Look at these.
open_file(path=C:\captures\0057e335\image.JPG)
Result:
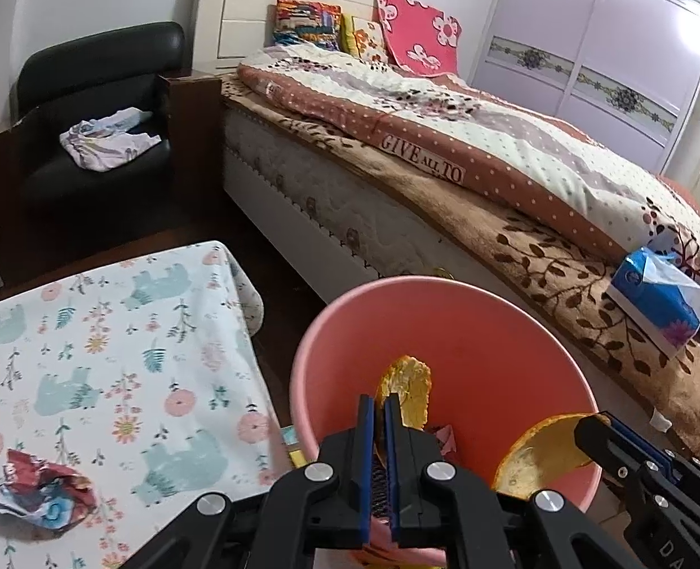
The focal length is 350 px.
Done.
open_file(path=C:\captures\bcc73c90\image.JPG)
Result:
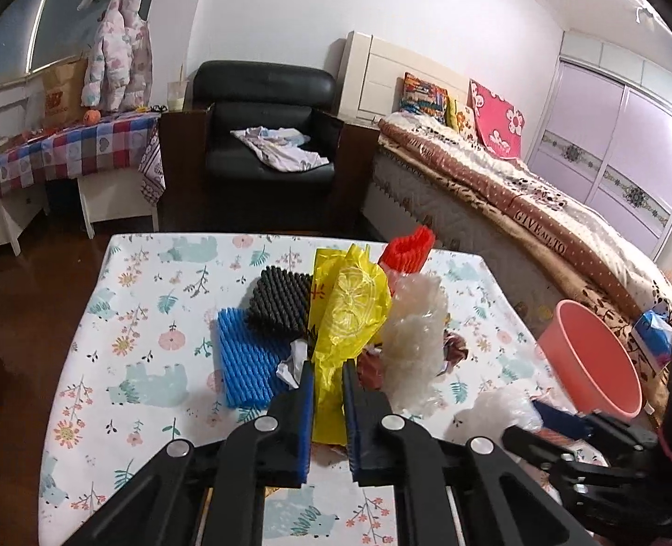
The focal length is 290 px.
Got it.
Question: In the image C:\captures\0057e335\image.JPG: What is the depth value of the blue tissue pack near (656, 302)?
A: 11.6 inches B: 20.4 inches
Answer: A

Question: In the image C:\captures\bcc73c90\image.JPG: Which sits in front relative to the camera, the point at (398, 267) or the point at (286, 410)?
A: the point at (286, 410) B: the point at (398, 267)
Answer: A

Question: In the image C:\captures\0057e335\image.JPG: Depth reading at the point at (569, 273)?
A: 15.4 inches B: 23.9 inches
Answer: A

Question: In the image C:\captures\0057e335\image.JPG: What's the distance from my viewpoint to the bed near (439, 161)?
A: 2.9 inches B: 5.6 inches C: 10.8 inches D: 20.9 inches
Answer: D

